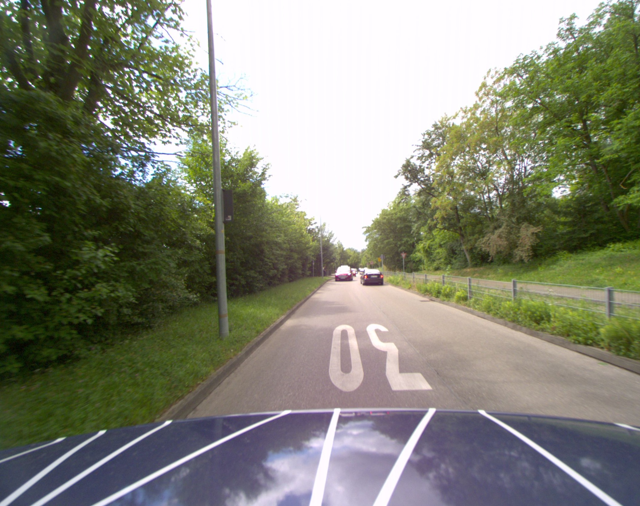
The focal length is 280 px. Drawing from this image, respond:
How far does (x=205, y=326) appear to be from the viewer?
6.92 m

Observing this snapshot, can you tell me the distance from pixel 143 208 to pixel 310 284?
1597 cm

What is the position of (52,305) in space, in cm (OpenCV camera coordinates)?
(-330, 67, 369)

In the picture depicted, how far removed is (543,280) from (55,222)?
19.5 m

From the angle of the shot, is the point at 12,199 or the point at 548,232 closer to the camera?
the point at 12,199

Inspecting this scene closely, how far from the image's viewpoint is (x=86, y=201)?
13.3 feet

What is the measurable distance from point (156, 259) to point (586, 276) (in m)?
18.0

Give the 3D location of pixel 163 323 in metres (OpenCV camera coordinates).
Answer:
(-4.13, 1.88, 7.66)

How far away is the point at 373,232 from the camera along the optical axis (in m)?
45.8

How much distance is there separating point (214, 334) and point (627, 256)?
65.2ft

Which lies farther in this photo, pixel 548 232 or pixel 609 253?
pixel 548 232

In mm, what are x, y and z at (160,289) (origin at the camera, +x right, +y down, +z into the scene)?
(-2969, 697, 5462)

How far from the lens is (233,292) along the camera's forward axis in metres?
14.1

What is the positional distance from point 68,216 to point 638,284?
56.4ft

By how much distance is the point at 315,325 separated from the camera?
7.99 meters

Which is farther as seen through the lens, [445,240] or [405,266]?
[405,266]

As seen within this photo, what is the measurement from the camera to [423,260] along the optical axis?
128 feet

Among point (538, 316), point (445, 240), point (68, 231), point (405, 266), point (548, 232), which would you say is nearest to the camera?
point (68, 231)

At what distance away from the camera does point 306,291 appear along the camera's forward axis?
15856 millimetres

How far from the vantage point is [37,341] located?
3.66 meters

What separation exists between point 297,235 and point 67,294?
2082 cm

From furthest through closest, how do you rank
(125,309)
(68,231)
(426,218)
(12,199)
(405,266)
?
(405,266)
(426,218)
(125,309)
(68,231)
(12,199)

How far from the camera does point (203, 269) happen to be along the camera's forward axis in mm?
9739
